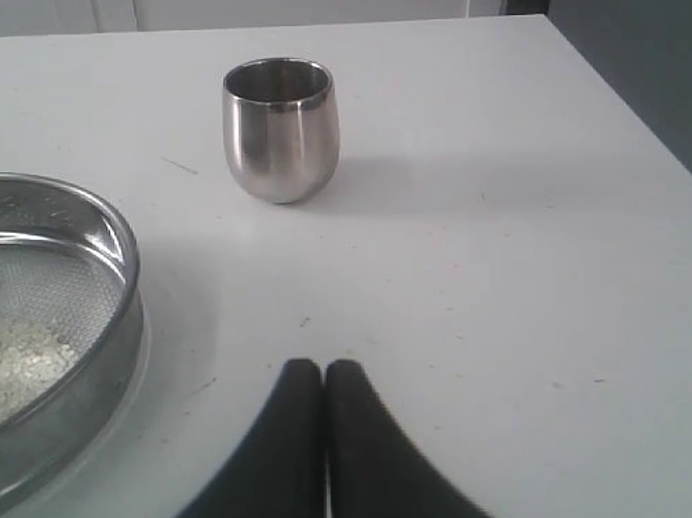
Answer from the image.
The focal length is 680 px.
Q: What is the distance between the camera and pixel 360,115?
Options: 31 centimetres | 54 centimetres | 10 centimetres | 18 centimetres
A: 54 centimetres
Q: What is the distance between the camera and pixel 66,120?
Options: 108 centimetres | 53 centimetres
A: 53 centimetres
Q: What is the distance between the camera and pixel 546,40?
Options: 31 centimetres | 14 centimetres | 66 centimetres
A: 66 centimetres
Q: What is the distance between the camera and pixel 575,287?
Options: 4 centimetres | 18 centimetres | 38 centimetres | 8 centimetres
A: 38 centimetres
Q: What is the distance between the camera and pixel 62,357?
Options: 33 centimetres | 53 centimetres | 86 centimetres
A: 33 centimetres
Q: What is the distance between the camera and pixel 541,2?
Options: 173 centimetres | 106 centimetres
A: 106 centimetres
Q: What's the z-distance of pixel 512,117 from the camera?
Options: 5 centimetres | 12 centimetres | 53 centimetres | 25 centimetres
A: 53 centimetres
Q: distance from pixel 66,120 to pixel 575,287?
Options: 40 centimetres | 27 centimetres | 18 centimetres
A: 40 centimetres
